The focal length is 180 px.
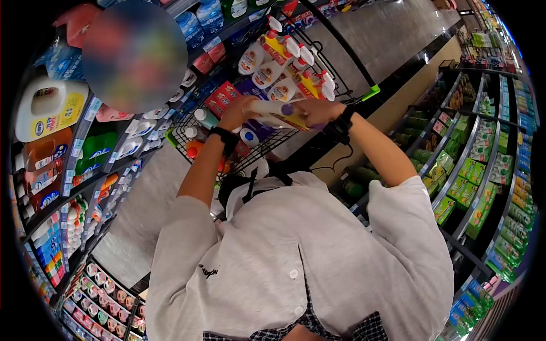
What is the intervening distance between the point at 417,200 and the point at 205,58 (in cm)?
93.1

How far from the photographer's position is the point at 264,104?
46.0 cm

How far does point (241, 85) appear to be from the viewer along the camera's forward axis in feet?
2.681

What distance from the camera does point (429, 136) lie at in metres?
1.205

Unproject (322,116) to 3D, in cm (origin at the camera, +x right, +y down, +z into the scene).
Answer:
(10.8, -12.8, 39.4)

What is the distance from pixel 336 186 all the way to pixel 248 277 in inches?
62.89

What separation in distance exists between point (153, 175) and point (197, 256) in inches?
62.54

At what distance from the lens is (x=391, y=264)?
16.6cm

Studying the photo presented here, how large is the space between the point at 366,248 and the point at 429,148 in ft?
5.437

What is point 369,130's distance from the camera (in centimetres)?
32.9

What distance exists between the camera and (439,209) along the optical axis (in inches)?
28.06

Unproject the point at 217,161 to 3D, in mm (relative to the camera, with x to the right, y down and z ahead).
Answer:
(-151, -22, 424)

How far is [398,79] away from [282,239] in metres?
2.346

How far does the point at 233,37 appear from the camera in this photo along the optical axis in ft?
2.271

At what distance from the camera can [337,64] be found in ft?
4.689

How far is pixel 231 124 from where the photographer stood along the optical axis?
46.0 centimetres

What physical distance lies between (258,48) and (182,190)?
58.7 cm

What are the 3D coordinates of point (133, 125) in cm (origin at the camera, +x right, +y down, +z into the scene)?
(-64.1, -20.0, 56.8)
